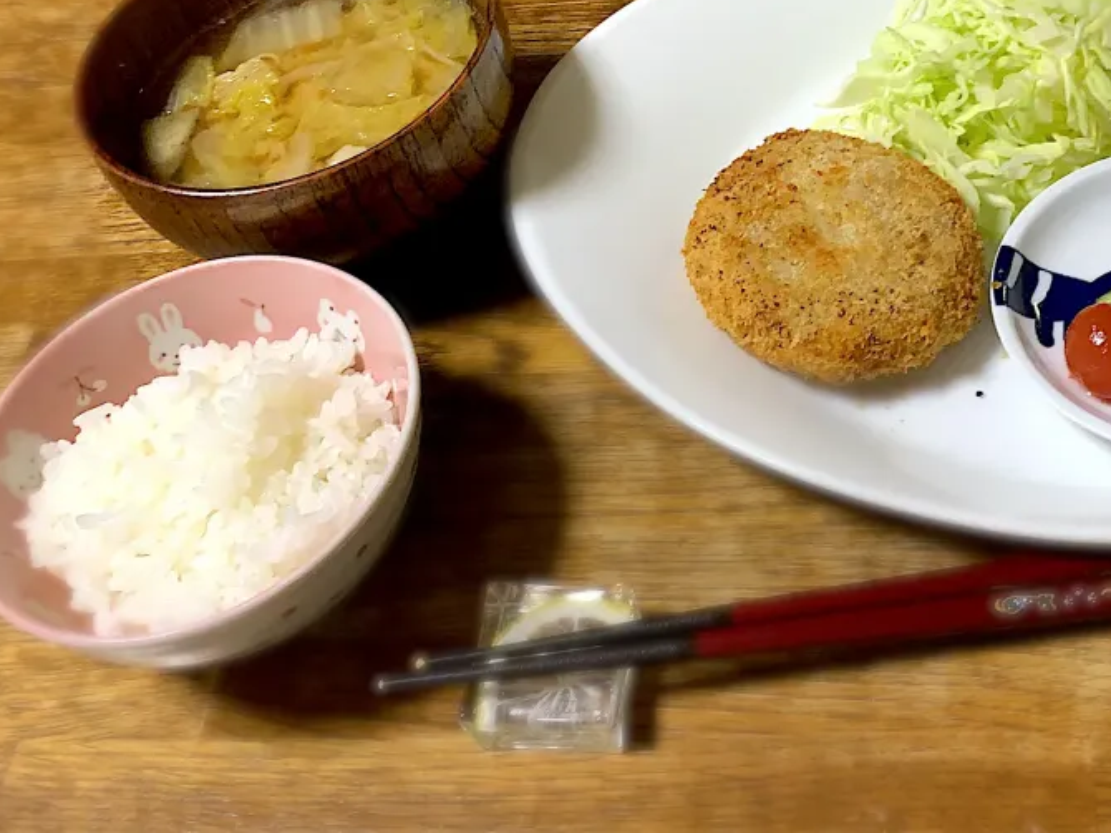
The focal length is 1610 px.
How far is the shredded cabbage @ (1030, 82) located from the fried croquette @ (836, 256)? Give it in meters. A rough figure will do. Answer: 0.08
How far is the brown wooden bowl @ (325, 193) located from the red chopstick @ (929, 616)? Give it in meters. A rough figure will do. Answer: 0.17
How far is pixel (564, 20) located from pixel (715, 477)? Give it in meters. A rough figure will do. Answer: 0.17
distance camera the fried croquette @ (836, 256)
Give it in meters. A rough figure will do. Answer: 0.40
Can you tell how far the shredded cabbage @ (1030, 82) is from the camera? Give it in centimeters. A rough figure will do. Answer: 44
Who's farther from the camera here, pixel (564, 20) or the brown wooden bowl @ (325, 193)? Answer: pixel (564, 20)
